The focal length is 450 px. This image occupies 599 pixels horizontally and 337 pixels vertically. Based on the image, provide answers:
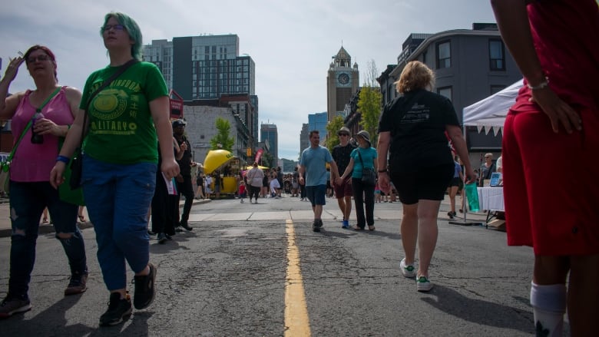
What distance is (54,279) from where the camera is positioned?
397cm

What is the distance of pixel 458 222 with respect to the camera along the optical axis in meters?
9.55

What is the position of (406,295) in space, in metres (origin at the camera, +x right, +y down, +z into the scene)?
(0.78, 0.93, 3.29)

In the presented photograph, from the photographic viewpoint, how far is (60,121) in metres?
3.31

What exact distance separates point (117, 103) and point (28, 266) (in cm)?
136

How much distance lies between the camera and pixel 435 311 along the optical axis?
2.92 meters

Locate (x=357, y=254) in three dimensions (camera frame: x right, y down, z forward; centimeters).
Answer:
(65, 96, 503)

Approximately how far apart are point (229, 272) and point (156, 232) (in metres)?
2.84

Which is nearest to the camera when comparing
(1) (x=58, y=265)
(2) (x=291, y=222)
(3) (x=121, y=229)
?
(3) (x=121, y=229)

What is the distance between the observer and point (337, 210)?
1291 centimetres

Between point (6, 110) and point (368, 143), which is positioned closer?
point (6, 110)

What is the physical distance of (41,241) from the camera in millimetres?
6852

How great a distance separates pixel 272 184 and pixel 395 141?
2543cm

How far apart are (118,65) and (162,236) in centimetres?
383

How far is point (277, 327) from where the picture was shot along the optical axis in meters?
2.60

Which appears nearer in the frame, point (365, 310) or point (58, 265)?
point (365, 310)

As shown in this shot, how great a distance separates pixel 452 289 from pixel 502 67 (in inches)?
1407

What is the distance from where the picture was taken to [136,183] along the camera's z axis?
2770 mm

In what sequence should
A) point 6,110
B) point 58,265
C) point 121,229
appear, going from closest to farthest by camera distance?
point 121,229, point 6,110, point 58,265

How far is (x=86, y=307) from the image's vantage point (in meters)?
3.09

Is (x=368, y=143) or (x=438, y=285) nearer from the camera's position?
(x=438, y=285)

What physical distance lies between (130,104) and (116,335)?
1366mm

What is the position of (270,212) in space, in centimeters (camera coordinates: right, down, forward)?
(-77, 117, 1205)
